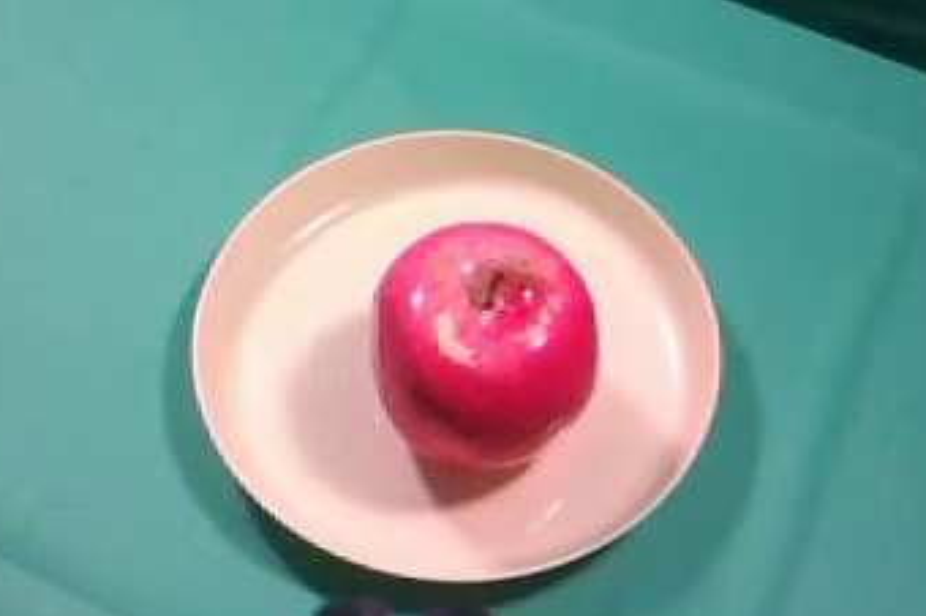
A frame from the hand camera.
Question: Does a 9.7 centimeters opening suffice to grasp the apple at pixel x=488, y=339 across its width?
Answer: Yes.

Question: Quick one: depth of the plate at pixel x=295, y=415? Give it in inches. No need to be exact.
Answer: 19 inches.

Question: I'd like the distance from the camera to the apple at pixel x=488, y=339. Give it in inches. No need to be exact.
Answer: 16 inches.

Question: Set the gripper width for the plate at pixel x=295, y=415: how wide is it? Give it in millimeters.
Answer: 184 millimeters.

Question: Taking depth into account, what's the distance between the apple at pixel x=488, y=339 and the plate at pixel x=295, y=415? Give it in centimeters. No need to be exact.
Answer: 9 centimeters.

